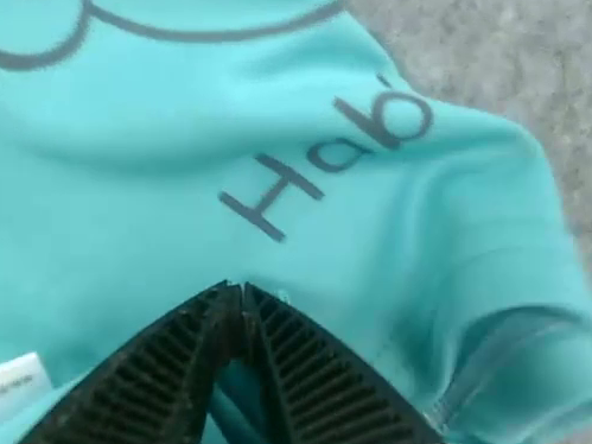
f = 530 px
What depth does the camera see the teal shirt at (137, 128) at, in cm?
The depth is 12.8 centimetres.
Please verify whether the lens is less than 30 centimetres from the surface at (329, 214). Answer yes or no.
yes
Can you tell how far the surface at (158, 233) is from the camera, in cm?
That's 13.6 centimetres.
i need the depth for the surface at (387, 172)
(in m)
About 0.140 metres.
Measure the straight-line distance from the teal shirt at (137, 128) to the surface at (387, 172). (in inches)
Close to 2.5 inches.
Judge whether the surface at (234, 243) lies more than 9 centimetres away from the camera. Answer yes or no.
yes
